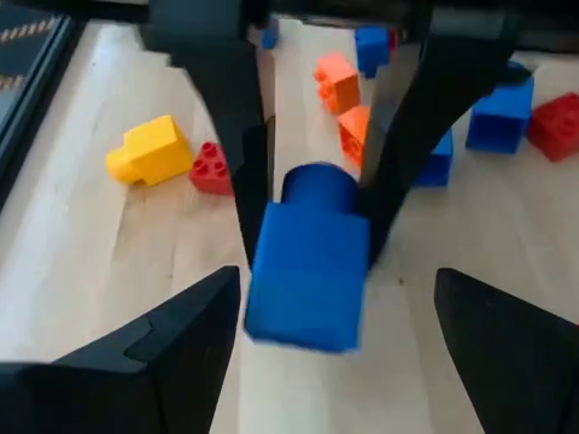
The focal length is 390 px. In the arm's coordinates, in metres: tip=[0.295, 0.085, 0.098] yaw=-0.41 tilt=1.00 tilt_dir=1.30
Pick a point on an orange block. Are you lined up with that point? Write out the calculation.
Orange block: at (335, 76)
Where the gripper would land if lowered vertically: (342, 288)
Gap right in the picture ≈ -0.001 m
Gap up in the picture ≈ 0.194 m
Picture right, in the arm's axes = (cos(yaw), sin(yaw)) = (cos(-0.41), sin(-0.41)) = (0.917, -0.399)
Picture up, in the arm's axes = (-sin(yaw), cos(yaw)) = (0.399, 0.917)
Move = gap right × picture right + gap up × picture up = -0.001 × (0.917, -0.399) + 0.194 × (0.399, 0.917) = (0.076, 0.178) m
Target = tip + move = (0.295, 0.085) + (0.076, 0.178) = (0.371, 0.263) m
Distance to move = √(0.076² + 0.178²) = 0.194 m
Lined up (within 0.02 m)? 0.194 ≥ 0.02, so no
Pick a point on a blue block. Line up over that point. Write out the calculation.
Blue block: at (502, 109)
Where the gripper would land if lowered vertically: (342, 288)
Gap right in the picture ≈ 0.094 m
Gap up in the picture ≈ 0.138 m
Picture right, in the arm's axes = (cos(yaw), sin(yaw)) = (cos(-0.41), sin(-0.41)) = (0.917, -0.399)
Picture up, in the arm's axes = (-sin(yaw), cos(yaw)) = (0.399, 0.917)
Move = gap right × picture right + gap up × picture up = 0.094 × (0.917, -0.399) + 0.138 × (0.399, 0.917) = (0.141, 0.089) m
Target = tip + move = (0.295, 0.085) + (0.141, 0.089) = (0.436, 0.174) m
Distance to move = √(0.141² + 0.089²) = 0.167 m
Lined up before moving (within 0.02 m)? 0.167 ≥ 0.02, so no
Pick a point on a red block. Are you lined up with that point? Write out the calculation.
Red block: at (569, 124)
Where the gripper would land if lowered vertically: (342, 288)
Gap right in the picture ≈ 0.131 m
Gap up in the picture ≈ 0.130 m
Picture right, in the arm's axes = (cos(yaw), sin(yaw)) = (cos(-0.41), sin(-0.41)) = (0.917, -0.399)
Picture up, in the arm's axes = (-sin(yaw), cos(yaw)) = (0.399, 0.917)
Move = gap right × picture right + gap up × picture up = 0.131 × (0.917, -0.399) + 0.130 × (0.399, 0.917) = (0.172, 0.067) m
Target = tip + move = (0.295, 0.085) + (0.172, 0.067) = (0.467, 0.152) m
Distance to move = √(0.172² + 0.067²) = 0.185 m
Lined up (within 0.02 m)? 0.185 ≥ 0.02, so no
